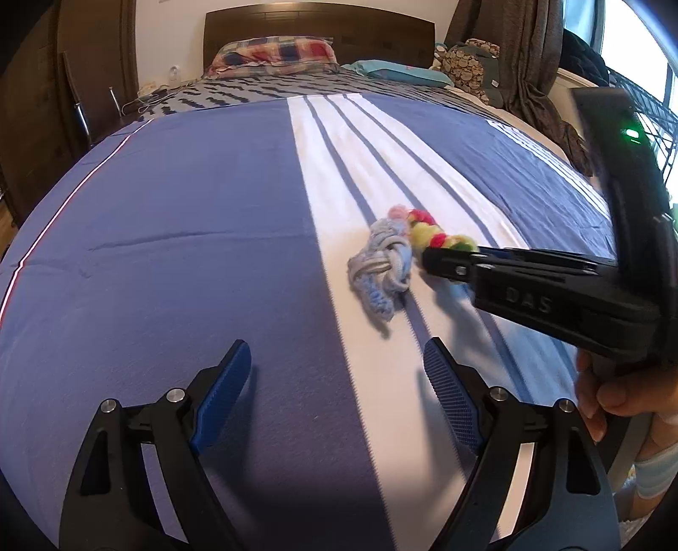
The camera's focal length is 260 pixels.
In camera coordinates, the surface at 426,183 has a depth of 266 mm.
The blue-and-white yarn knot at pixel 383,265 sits 147 mm from the camera.
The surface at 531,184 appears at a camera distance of 334 mm.
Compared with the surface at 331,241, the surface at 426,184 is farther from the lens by 72 mm.
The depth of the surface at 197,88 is 801 mm.
